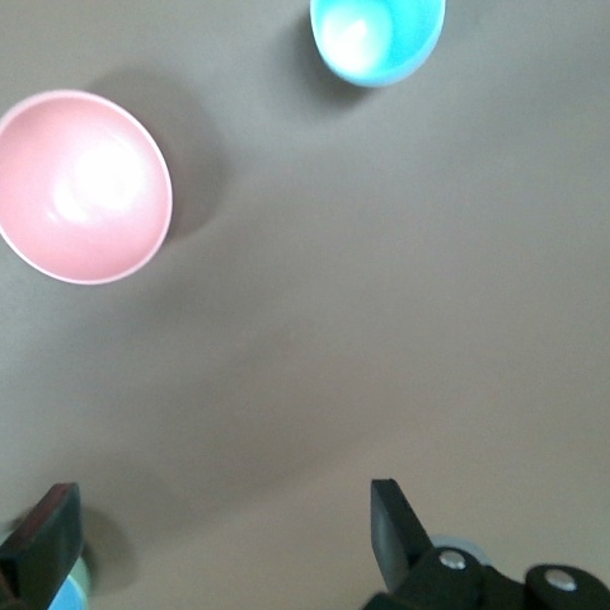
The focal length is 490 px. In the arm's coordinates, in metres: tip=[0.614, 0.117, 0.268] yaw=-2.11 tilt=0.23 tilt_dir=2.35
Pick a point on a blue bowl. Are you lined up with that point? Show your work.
Blue bowl: at (375, 43)
Spot straight below the gripper: (263, 269)
Error right in the picture ~ 0.083 m
Error up in the picture ~ 0.172 m
Picture right, in the arm's axes = (cos(yaw), sin(yaw)) = (cos(-2.11), sin(-2.11)) = (-0.513, -0.858)
Picture up, in the arm's axes = (-sin(yaw), cos(yaw)) = (0.858, -0.513)
Move = error right * picture right + error up * picture up = 0.083 * (-0.513, -0.858) + 0.172 * (0.858, -0.513) = (0.105, -0.159) m
New position = tip + move = (0.614, 0.117) + (0.105, -0.159) = (0.719, -0.042) m
Distance to move = sqrt(0.105**2 + (-0.159)**2) = 0.191 m
Lined up (within 0.02 m)? 0.191 >= 0.02, so no
